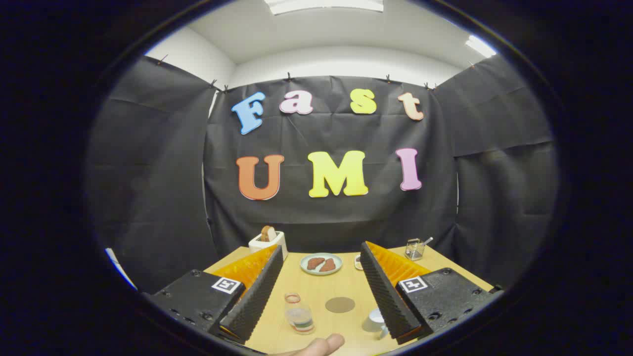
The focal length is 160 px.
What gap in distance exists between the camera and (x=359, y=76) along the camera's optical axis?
97.3 centimetres

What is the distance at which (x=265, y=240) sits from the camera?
691mm

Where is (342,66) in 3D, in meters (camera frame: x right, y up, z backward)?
(0.181, 1.137, -1.008)

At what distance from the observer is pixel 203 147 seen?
0.891m

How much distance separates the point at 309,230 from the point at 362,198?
1.231 feet

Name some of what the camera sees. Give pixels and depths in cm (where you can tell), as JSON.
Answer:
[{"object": "plate", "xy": [321, 263], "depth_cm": 68.7}, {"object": "coaster", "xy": [340, 304], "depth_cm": 38.0}, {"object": "bottle", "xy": [298, 313]}, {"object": "cup", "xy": [376, 321]}, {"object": "toaster", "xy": [267, 242]}, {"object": "wire basket", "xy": [415, 249]}]

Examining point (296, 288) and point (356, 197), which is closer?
point (296, 288)

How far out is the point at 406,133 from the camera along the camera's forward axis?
3.092 feet

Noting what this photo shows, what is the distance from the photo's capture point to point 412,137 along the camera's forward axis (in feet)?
3.064

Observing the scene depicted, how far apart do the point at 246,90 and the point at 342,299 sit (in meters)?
1.568

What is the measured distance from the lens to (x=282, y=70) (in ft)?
3.332

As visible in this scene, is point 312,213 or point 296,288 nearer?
point 296,288

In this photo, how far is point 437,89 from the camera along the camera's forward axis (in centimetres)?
87.9

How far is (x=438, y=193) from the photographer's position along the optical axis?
35.61 inches

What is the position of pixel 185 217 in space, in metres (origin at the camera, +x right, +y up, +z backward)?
(-0.836, -0.234, -0.719)

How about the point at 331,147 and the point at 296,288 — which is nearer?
the point at 296,288

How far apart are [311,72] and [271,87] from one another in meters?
0.354

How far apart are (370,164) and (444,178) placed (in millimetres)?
584
